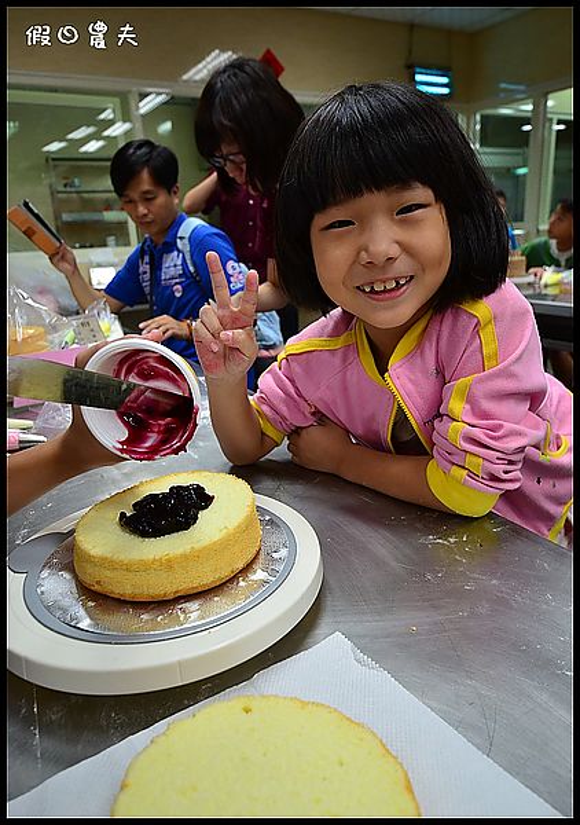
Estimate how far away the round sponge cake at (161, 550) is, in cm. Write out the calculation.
Edges: (72, 561), (259, 519)
Real size ≈ 21.0 cm
Size in pixels = √((259 - 72)² + (561 - 519)²) = 192 px
Focal length ≈ 590 px
Distance = focal length · real size / size in pixels = 590 · 21.0 / 192 = 64.5 cm
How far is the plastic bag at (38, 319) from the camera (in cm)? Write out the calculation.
Edges: (13, 285), (13, 355)
Real size ≈ 19.9 cm
Size in pixels = 355 - 285 = 70 px
Distance = focal length · real size / size in pixels = 590 · 19.9 / 70 = 167.7 cm
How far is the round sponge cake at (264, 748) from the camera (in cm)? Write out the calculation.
Edges: (110, 810), (420, 810)
Real size ≈ 23.3 cm
Size in pixels = 420 - 110 = 310 px
Distance = focal length · real size / size in pixels = 590 · 23.3 / 310 = 44.3 cm
